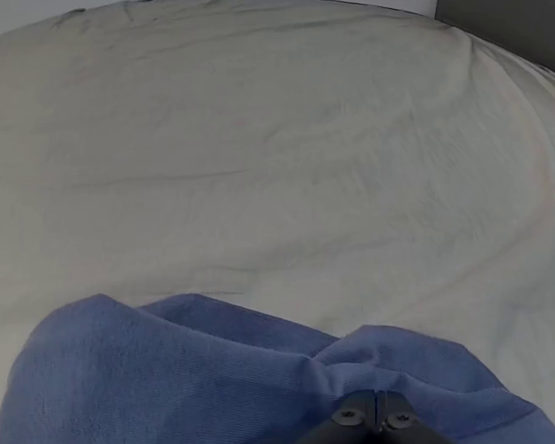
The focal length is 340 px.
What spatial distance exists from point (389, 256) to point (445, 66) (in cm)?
43.6

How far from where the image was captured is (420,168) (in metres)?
0.230

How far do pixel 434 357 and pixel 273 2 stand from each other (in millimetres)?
1034

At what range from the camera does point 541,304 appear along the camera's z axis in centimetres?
13.8

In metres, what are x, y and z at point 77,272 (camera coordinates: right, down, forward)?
(-0.104, 0.023, 0.162)

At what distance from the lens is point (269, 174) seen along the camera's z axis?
0.219 meters

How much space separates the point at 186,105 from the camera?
30.1 cm

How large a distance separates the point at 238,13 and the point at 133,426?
790 mm

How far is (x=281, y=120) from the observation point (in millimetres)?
277

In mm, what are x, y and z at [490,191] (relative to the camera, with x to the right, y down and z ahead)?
(150, -25, 212)

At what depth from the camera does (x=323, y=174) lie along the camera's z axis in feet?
0.723

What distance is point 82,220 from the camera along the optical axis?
18.9 cm

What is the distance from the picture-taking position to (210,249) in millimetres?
172

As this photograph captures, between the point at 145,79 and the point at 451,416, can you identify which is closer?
the point at 451,416

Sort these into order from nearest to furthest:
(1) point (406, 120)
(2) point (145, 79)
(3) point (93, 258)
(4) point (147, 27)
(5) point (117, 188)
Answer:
(3) point (93, 258) → (5) point (117, 188) → (1) point (406, 120) → (2) point (145, 79) → (4) point (147, 27)

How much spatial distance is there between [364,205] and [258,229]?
0.209ft

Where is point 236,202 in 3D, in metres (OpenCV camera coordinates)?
(-0.023, -0.011, 0.199)

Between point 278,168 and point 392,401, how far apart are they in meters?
0.164

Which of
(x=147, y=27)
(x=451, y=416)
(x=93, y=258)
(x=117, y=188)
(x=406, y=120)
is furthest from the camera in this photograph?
(x=147, y=27)

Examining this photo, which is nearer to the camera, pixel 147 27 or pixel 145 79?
pixel 145 79

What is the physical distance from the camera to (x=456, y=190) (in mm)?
211

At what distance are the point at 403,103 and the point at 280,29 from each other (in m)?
0.347

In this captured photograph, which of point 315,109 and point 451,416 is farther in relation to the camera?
point 315,109
